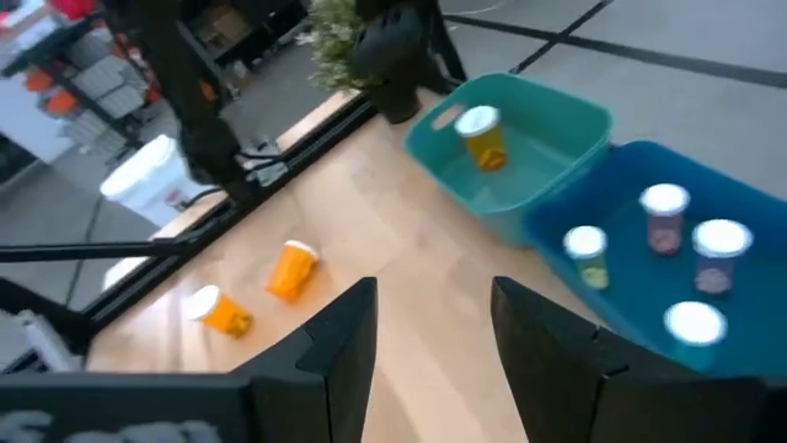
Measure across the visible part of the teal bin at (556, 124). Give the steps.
True size: about 15.5 cm
Opposite edges: (458, 201), (550, 89)
Size in the image = sqrt((550 - 458)^2 + (201 - 89)^2) = 145 px
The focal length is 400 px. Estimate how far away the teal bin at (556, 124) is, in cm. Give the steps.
Depth = focal length * true size / size in the image = 400 * 15.5 / 145 = 42.8 cm
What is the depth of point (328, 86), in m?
0.553
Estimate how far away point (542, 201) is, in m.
0.328
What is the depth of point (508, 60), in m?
2.218
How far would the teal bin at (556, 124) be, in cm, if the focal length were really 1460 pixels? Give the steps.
Depth = focal length * true size / size in the image = 1460 * 15.5 / 145 = 156.1 cm
